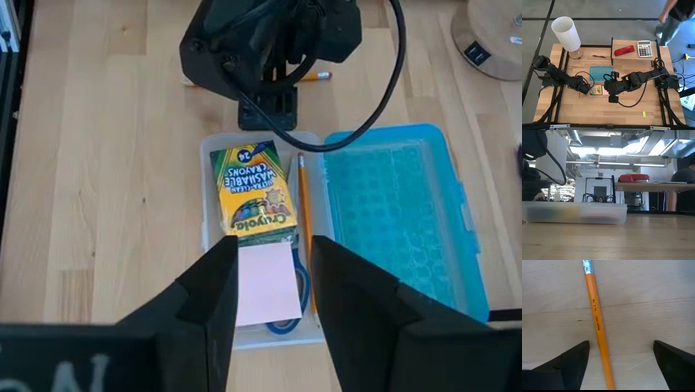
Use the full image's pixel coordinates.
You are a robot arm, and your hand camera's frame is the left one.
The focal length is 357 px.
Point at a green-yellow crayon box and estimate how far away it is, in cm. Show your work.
Location: (257, 190)
Edges: (245, 145), (262, 235)
Size in the image = sqrt((262 - 245)^2 + (235 - 145)^2) = 92 px
True size ≈ 9.7 cm
Distance from the camera = focal length * true size / size in the image = 357 * 9.7 / 92 = 37.6 cm
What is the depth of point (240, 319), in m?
0.343
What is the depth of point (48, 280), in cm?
35.6
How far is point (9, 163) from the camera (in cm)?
38.8
